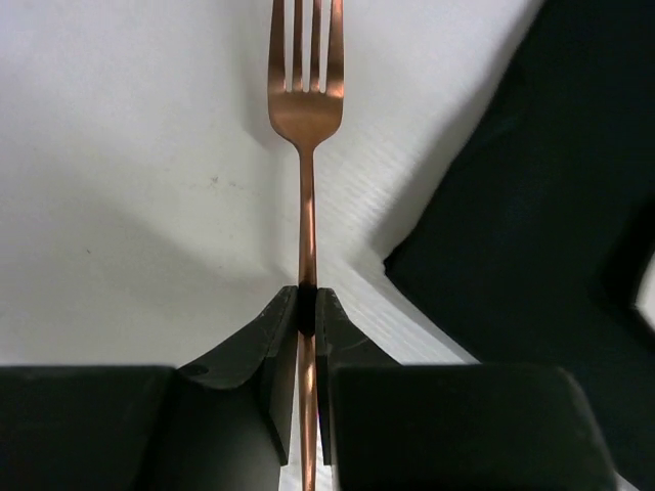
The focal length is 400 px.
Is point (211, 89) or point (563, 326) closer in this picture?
point (211, 89)

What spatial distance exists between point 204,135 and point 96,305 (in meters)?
0.081

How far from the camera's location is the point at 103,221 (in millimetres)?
158

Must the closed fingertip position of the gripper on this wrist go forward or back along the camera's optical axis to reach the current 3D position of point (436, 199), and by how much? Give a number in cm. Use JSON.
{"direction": "forward", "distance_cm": 2.9}

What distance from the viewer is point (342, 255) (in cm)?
17.8

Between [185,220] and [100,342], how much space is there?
61 mm

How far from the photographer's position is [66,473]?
0.095 ft

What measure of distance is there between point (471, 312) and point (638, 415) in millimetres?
120

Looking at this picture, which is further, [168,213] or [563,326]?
[563,326]

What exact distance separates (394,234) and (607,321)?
0.123 meters

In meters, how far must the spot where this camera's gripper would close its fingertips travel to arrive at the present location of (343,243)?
0.036

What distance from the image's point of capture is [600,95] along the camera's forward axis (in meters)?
0.186

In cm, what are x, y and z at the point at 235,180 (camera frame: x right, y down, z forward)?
(-3.9, -2.9, 16.6)

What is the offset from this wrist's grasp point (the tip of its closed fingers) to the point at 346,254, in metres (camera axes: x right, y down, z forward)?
(0.013, -0.015, 0.029)

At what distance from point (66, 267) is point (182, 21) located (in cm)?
10.7

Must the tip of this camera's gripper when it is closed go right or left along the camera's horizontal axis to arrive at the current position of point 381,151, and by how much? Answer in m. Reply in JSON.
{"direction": "right", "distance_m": 0.028}

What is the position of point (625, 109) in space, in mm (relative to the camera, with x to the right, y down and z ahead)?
(141, -67, 189)

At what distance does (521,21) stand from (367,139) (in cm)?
9.2

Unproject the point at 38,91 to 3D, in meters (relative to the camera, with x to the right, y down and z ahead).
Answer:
(-0.109, -0.060, 0.148)

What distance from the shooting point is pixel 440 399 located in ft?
0.106

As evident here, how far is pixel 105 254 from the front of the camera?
15.9 cm

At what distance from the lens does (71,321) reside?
0.522ft

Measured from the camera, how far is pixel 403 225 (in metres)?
0.182

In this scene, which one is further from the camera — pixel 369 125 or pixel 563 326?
pixel 563 326

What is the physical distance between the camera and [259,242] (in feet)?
0.560
